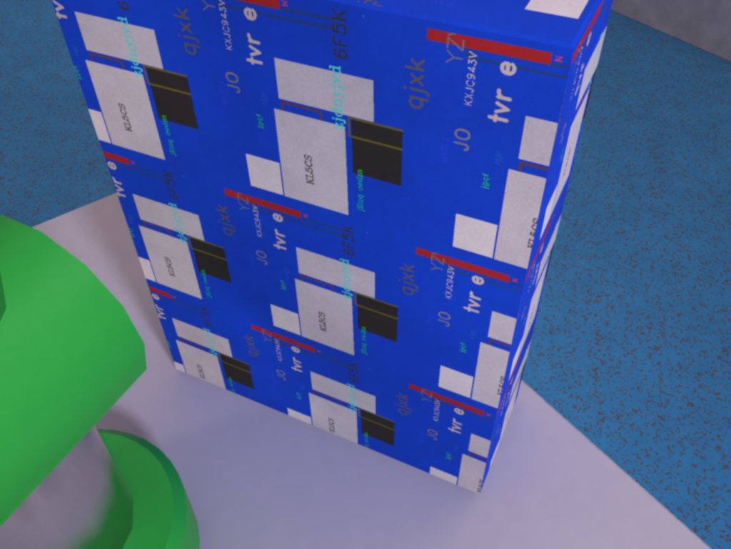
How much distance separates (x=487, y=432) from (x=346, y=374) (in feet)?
0.196

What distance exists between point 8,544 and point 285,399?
0.133 meters

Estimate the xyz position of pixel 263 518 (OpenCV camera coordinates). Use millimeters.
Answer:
(-43, 102, 291)

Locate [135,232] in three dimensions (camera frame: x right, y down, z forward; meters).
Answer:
(-0.092, -0.017, 0.280)

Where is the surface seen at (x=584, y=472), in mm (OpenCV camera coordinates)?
(95, 86, 304)

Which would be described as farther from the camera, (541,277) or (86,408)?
(541,277)

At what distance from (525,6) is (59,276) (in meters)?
0.137

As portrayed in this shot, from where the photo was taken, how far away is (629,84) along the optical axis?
68.99 inches

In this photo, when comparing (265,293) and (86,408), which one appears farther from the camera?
(265,293)

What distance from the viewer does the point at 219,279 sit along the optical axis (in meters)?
0.275

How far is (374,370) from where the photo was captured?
27.0cm

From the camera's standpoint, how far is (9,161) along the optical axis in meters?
1.558

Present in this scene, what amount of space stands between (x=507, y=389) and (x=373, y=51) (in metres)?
0.143

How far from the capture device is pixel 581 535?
28.4 centimetres

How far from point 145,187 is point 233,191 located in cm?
4.2

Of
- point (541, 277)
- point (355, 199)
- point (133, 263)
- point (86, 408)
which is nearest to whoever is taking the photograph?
point (86, 408)

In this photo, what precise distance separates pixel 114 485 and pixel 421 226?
0.448ft

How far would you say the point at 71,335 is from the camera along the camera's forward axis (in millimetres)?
183

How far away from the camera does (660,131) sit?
5.265 feet

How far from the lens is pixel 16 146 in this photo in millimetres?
1600

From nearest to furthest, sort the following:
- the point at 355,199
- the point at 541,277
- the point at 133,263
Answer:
1. the point at 355,199
2. the point at 541,277
3. the point at 133,263

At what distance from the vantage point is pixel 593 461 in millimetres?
307
